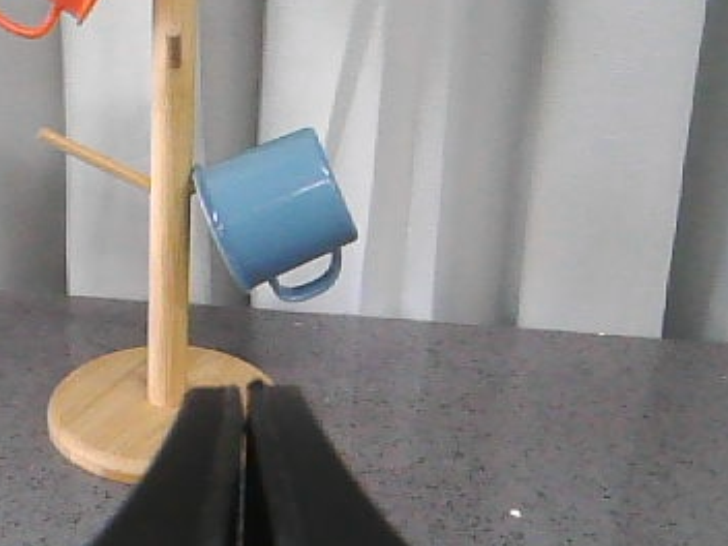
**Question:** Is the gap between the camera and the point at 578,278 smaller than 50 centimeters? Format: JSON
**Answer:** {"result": false}

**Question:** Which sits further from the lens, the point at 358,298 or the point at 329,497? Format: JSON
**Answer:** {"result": "point at 358,298"}

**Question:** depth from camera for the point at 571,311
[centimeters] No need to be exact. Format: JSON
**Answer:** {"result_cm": 70}

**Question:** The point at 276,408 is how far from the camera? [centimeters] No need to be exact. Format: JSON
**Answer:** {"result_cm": 11}

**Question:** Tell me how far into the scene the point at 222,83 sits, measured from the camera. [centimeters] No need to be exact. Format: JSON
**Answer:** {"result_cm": 66}

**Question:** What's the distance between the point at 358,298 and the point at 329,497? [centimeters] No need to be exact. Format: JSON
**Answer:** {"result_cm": 61}

